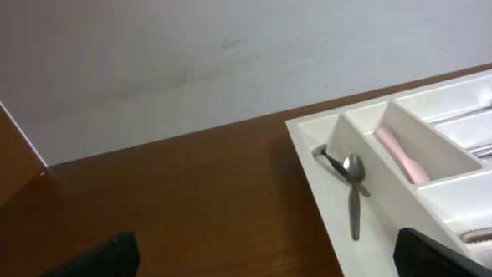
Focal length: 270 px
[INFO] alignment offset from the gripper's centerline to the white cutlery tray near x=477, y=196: right: 211 mm and down: 90 mm
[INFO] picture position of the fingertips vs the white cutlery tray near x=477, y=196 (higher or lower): lower
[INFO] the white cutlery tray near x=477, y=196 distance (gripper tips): 275 mm
